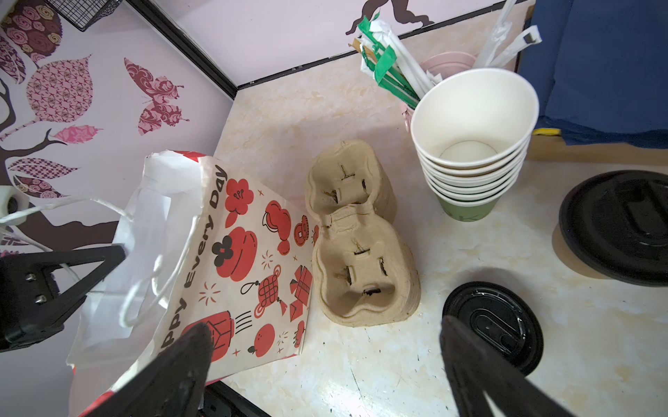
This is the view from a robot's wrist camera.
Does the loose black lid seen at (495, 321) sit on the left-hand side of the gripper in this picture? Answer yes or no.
No

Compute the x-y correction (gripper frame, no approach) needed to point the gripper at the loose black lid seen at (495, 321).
Right 194mm, down 149mm

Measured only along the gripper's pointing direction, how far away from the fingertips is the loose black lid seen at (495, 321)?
122mm

